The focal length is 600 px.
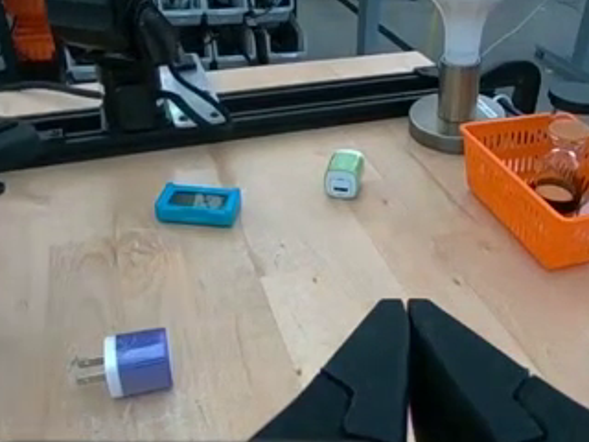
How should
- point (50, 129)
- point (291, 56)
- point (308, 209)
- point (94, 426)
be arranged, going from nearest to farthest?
point (94, 426)
point (308, 209)
point (50, 129)
point (291, 56)

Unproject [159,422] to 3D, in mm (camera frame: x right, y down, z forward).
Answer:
(-73, 110, 333)

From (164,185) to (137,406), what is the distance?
236mm

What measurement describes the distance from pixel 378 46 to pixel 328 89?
2.275m

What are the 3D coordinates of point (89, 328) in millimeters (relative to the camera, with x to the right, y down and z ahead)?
(-130, 69, 393)

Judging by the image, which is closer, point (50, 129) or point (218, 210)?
point (218, 210)

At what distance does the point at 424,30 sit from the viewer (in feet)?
10.678

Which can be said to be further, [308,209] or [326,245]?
[308,209]

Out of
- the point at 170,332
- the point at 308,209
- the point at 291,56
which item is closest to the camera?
the point at 170,332

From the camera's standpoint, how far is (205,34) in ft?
6.904

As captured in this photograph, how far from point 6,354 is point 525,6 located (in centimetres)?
381.6

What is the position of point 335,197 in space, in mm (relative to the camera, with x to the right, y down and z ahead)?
(37, -20, 514)

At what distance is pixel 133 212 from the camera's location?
50.1 centimetres

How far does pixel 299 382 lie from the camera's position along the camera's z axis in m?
0.354

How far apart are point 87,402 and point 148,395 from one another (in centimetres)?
3.3

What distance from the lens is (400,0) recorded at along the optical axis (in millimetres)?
3658

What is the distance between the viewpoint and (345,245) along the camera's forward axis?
45.9 cm

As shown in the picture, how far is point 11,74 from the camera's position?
2.454 metres

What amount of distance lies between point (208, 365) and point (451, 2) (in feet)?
1.182

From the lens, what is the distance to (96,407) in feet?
1.123

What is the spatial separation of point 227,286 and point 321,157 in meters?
0.197

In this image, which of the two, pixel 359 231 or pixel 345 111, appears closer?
pixel 359 231

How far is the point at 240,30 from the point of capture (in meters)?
2.141
